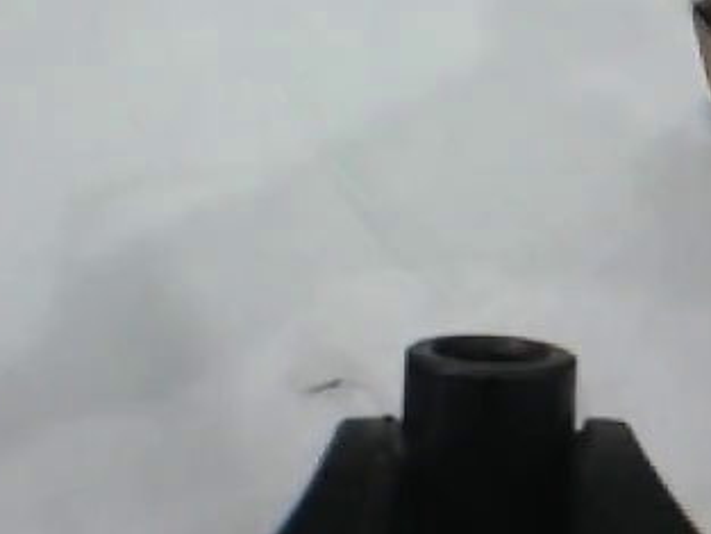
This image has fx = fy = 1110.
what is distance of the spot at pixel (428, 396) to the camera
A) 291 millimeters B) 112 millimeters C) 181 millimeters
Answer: B) 112 millimeters
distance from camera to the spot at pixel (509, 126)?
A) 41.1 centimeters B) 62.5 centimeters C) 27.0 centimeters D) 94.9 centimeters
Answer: A) 41.1 centimeters
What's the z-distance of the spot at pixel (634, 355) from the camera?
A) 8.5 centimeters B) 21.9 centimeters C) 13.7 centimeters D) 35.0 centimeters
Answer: D) 35.0 centimeters
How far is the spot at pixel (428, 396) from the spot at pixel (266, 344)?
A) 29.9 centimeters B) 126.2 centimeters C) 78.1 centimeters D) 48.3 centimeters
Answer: A) 29.9 centimeters
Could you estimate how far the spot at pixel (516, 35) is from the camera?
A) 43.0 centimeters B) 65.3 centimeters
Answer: A) 43.0 centimeters
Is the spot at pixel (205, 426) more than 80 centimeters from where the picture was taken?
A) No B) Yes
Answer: A) No
